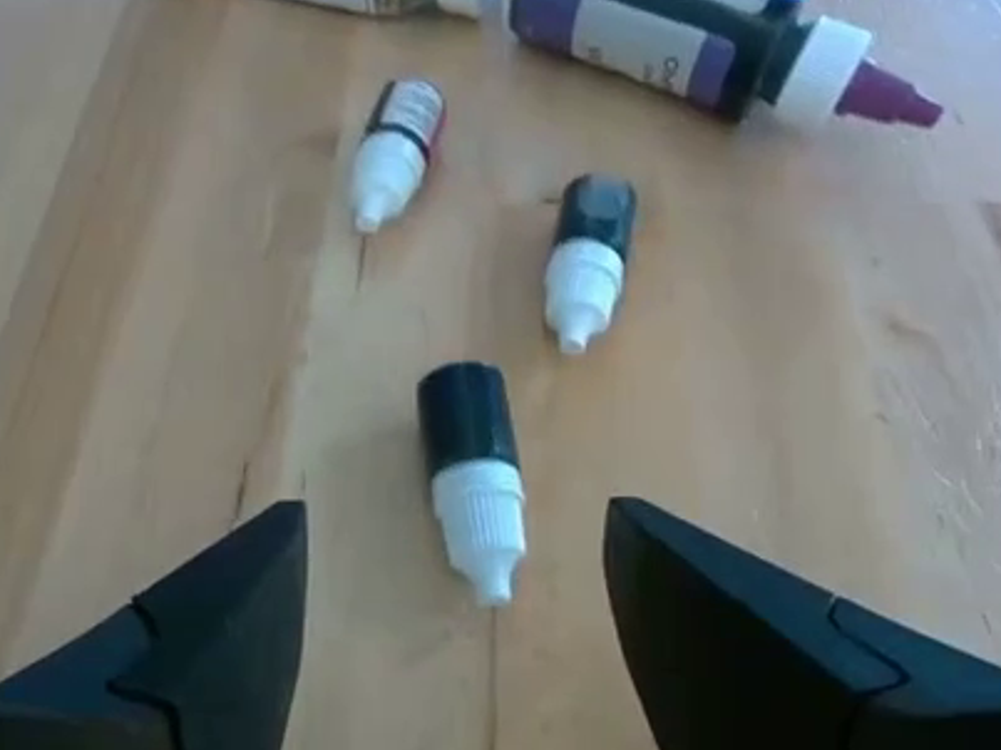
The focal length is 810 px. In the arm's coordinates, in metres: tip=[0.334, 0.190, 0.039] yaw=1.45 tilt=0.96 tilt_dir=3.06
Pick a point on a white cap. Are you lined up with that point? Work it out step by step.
White cap: at (478, 487)
Where the gripper would land if it went straight down: (468, 657)
Gap right in the image ≈ 0.003 m
Gap up in the image ≈ 0.028 m
Image right, in the arm's axes = (cos(yaw), sin(yaw)) = (cos(1.45), sin(1.45)) = (0.121, 0.993)
Image up, in the arm's axes = (-sin(yaw), cos(yaw)) = (-0.993, 0.121)
Move = gap right * image right + gap up * image up = 0.003 * (0.121, 0.993) + 0.028 * (-0.993, 0.121) = (-0.027, 0.006) m
New position = tip + move = (0.334, 0.190) + (-0.027, 0.006) = (0.307, 0.196) m
Length of the move = sqrt((-0.027)^2 + 0.006^2) = 0.028 m
Lined up (within 0.02 m)? 0.028 >= 0.02, so no
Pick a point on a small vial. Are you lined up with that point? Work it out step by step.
Small vial: at (411, 110)
Where the gripper would land if it went straight down: (468, 657)
Gap right in the image ≈ -0.009 m
Gap up in the image ≈ 0.135 m
Image right, in the arm's axes = (cos(yaw), sin(yaw)) = (cos(1.45), sin(1.45)) = (0.121, 0.993)
Image up, in the arm's axes = (-sin(yaw), cos(yaw)) = (-0.993, 0.121)
Move = gap right * image right + gap up * image up = -0.009 * (0.121, 0.993) + 0.135 * (-0.993, 0.121) = (-0.135, 0.007) m
New position = tip + move = (0.334, 0.190) + (-0.135, 0.007) = (0.199, 0.197) m
Length of the move = sqrt((-0.135)^2 + 0.007^2) = 0.135 m
Lined up (within 0.02 m)? 0.135 >= 0.02, so no
